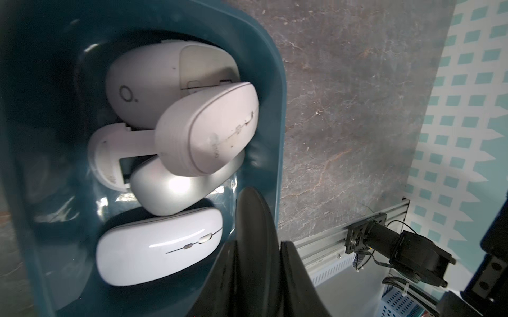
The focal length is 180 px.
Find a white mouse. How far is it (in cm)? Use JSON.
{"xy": [149, 249], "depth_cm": 15.6}
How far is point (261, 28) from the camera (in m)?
0.132
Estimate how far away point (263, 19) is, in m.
0.201
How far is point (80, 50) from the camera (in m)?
0.125
